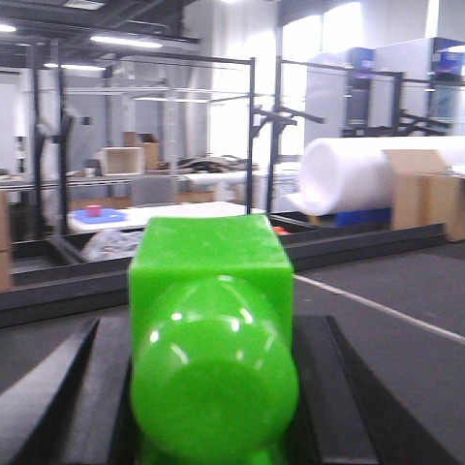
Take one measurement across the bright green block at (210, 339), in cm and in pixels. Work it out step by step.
Real size ≈ 3.2 cm
Endpoints: (132, 340), (292, 339)
Size in the image = √((292 - 132)² + (340 - 339)²) = 160 px
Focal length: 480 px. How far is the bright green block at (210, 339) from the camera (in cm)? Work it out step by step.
Depth = focal length × real size / size in the image = 480 × 3.2 / 160 = 9.6 cm
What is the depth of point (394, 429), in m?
0.082
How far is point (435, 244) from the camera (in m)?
1.687
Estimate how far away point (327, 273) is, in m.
1.375
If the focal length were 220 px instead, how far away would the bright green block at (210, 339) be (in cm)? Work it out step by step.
Depth = focal length × real size / size in the image = 220 × 3.2 / 160 = 4.4 cm
